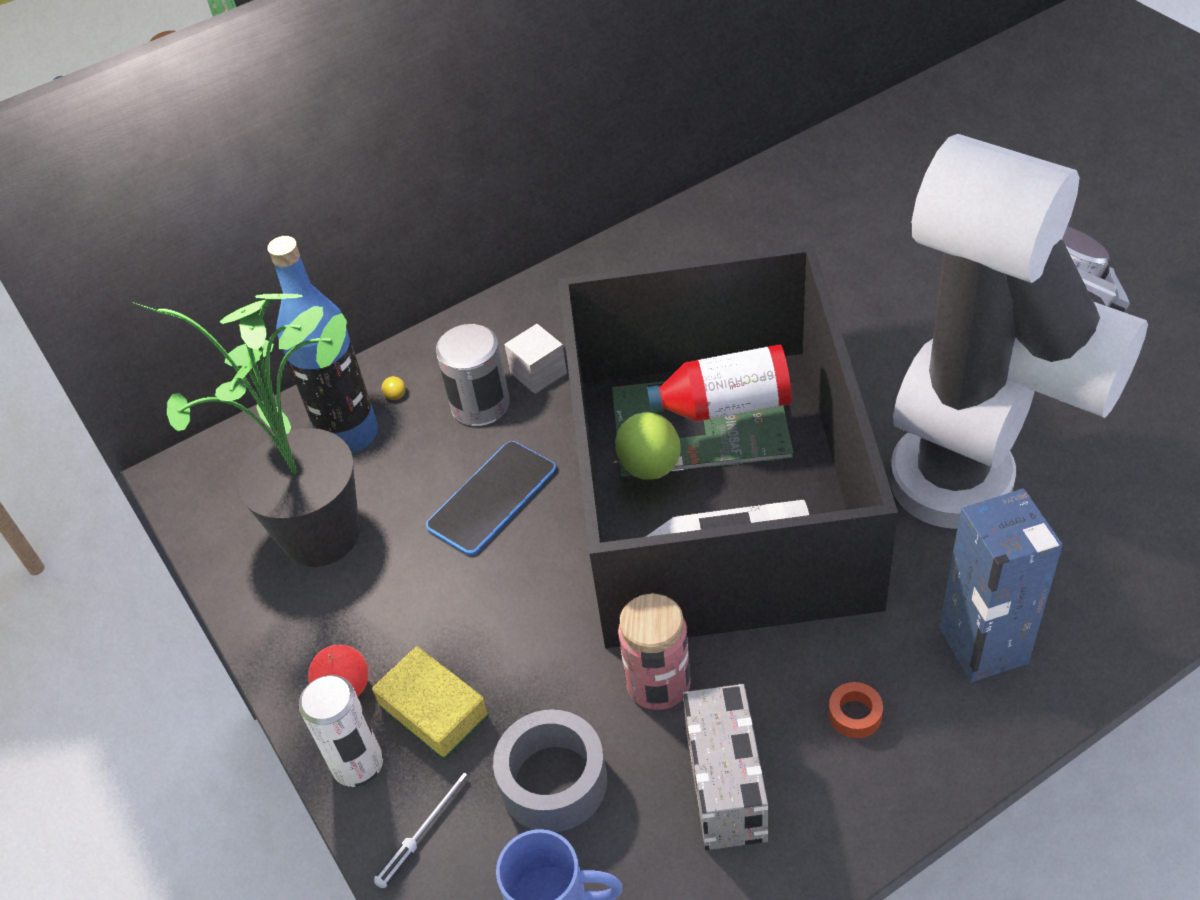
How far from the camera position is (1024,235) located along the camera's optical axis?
1.144 metres

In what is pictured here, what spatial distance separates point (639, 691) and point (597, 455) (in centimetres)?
34.7

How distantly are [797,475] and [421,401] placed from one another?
1.581 feet

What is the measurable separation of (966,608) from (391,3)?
89.0 centimetres

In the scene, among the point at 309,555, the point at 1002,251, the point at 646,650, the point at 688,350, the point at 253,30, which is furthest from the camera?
the point at 688,350

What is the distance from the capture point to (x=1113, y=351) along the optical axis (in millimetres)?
1276

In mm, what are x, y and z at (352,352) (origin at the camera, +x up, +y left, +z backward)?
(113, 288, -1544)

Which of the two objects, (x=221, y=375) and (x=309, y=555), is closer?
(x=309, y=555)

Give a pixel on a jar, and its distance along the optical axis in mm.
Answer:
[654,651], 1269 mm

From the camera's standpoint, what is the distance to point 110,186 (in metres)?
1.410

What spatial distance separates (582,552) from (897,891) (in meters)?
0.743

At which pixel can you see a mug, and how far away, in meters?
(548,870), 1.249 meters

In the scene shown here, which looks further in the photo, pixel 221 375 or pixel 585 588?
pixel 221 375

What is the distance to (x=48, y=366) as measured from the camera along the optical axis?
2.700 metres

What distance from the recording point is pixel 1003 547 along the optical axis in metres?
1.199

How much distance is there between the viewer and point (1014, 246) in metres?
1.155

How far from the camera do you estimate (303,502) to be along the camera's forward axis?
142.7 cm

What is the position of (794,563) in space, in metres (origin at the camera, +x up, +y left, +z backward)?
(-0.113, -0.194, -1.325)

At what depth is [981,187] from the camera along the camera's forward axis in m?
1.159
